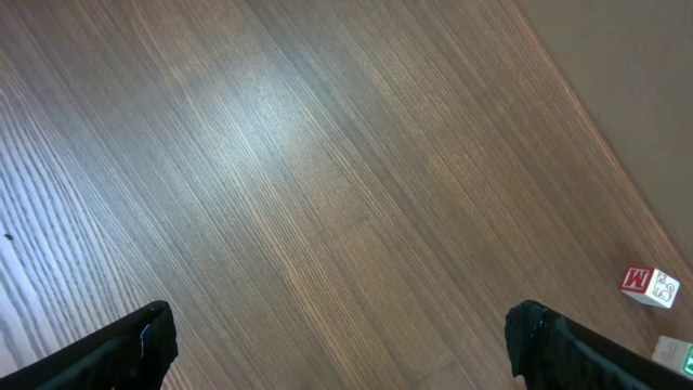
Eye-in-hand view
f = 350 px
**Question:** How far into the scene is the cube @ (648, 285), counting from the camera (cm)?
**Answer:** 34.8 centimetres

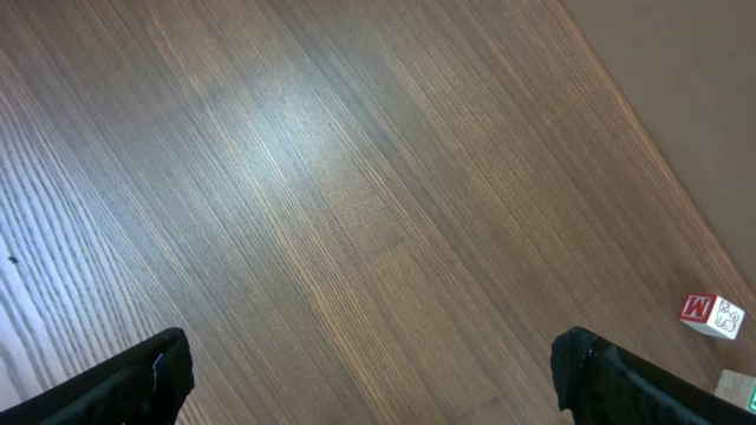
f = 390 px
**Question:** How far into the scene is the cube @ (710, 313), counting from the camera (cm)?
**Answer:** 34.9 centimetres

